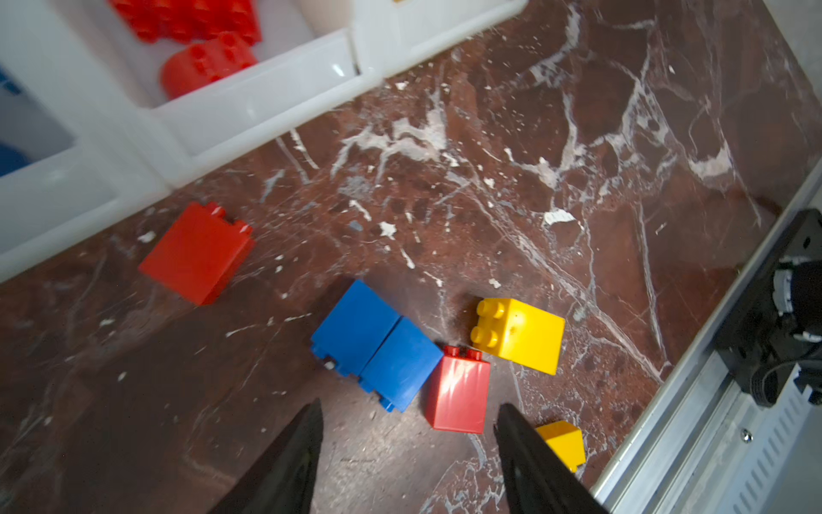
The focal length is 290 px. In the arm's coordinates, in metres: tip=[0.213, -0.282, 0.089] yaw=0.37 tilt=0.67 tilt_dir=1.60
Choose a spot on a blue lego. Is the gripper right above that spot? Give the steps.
Blue lego: at (403, 363)
Where the gripper would land: (375, 376)
Offset right in the image ≈ 0.016 m
Offset up in the image ≈ 0.006 m
Image right, in the arm's axes = (cos(yaw), sin(yaw)) = (cos(0.37), sin(0.37)) = (0.932, 0.362)
Image up, in the arm's axes = (-sin(yaw), cos(yaw)) = (-0.362, 0.932)
Move = offset right × image right + offset up × image up = 0.016 × (0.932, 0.362) + 0.006 × (-0.362, 0.932) = (0.013, 0.011) m
Goal = tip + move = (0.213, -0.282) + (0.013, 0.011) = (0.226, -0.271) m
Length of the move = √(0.013² + 0.011²) = 0.017 m
Lined up (within 0.02 m)? 0.017 < 0.02, so yes
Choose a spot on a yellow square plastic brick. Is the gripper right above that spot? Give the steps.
Yellow square plastic brick: at (518, 333)
Where the gripper would land: (375, 376)
Offset right in the image ≈ 0.079 m
Offset up in the image ≈ 0.021 m
Image right, in the arm's axes = (cos(yaw), sin(yaw)) = (cos(0.37), sin(0.37)) = (0.932, 0.362)
Image up, in the arm's axes = (-sin(yaw), cos(yaw)) = (-0.362, 0.932)
Move = offset right × image right + offset up × image up = 0.079 × (0.932, 0.362) + 0.021 × (-0.362, 0.932) = (0.066, 0.048) m
Goal = tip + move = (0.213, -0.282) + (0.066, 0.048) = (0.279, -0.234) m
Length of the move = √(0.066² + 0.048²) = 0.082 m
Lined up (within 0.02 m)? 0.082 ≥ 0.02, so no
